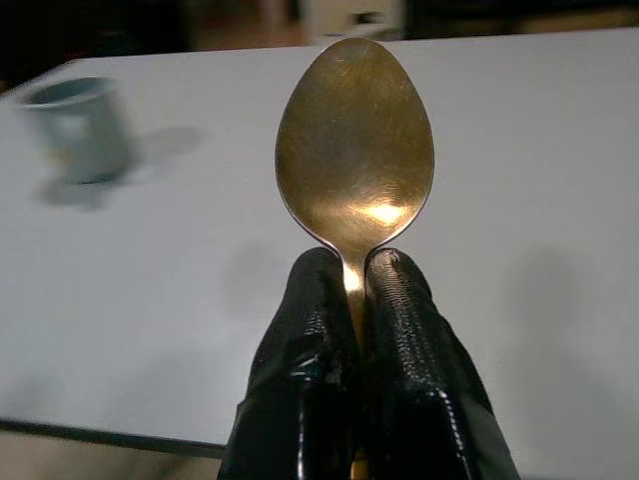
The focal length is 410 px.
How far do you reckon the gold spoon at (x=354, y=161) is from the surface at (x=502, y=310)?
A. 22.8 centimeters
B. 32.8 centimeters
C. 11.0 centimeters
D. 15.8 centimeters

D.

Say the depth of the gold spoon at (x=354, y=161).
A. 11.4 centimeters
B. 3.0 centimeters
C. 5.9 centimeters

A.

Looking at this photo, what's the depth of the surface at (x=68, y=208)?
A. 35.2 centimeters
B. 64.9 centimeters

A.

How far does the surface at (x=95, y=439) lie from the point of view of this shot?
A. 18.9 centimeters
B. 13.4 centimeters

A.

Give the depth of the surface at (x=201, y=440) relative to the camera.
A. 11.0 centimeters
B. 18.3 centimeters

B.

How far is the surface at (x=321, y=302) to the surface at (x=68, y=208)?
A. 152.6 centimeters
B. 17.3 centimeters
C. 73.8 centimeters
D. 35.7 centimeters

D.

